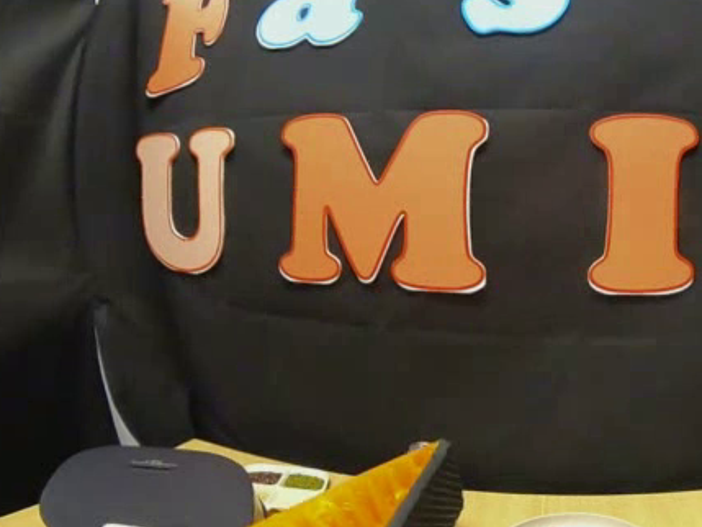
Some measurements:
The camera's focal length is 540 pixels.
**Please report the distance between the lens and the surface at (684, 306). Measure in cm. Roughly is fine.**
The camera sees the surface at (684, 306) at a depth of 66 centimeters.

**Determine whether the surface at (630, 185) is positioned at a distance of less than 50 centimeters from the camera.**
no

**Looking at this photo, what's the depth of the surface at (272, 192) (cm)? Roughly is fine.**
The surface at (272, 192) sits 93 centimeters from the camera.

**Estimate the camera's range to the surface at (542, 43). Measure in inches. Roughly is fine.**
From where the picture was taken, the surface at (542, 43) is about 28 inches away.

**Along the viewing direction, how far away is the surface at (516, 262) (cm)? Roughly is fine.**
The surface at (516, 262) has a depth from the camera of 76 centimeters.

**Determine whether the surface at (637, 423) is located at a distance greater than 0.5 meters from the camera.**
yes

